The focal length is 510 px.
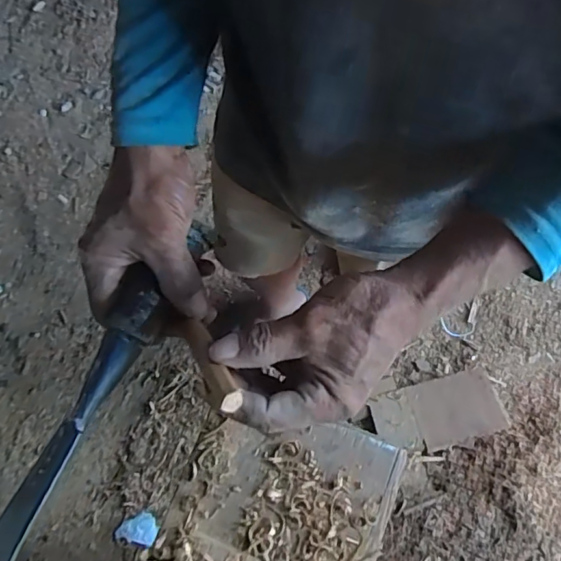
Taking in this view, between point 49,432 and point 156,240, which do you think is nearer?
point 156,240

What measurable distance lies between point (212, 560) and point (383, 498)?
0.167 m

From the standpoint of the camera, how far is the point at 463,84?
26.3 centimetres

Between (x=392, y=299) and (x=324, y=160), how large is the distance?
13.1 cm

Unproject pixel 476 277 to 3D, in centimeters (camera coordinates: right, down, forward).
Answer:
(12.2, -0.2, 30.5)

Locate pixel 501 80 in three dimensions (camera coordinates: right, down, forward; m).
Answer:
(0.118, -0.107, 0.250)

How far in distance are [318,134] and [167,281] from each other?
14.7cm

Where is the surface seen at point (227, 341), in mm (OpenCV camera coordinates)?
(-31, 36, 329)

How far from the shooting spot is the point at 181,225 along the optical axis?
0.368 meters

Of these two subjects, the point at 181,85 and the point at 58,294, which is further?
the point at 58,294

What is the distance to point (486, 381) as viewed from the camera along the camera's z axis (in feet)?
3.684

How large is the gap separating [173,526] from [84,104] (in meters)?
1.230

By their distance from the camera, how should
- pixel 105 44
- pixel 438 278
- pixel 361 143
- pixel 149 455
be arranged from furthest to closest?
pixel 105 44, pixel 149 455, pixel 361 143, pixel 438 278

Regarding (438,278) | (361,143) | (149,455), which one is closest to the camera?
(438,278)

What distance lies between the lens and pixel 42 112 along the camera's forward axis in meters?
1.444

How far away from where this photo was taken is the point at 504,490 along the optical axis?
99.3 cm

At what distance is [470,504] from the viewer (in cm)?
100.1

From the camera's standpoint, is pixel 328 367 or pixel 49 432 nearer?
pixel 328 367

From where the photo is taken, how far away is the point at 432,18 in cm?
22.5

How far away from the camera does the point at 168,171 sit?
36.5 cm

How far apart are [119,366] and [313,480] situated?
9.80 inches

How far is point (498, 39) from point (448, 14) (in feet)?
0.090

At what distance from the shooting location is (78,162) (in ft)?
4.523
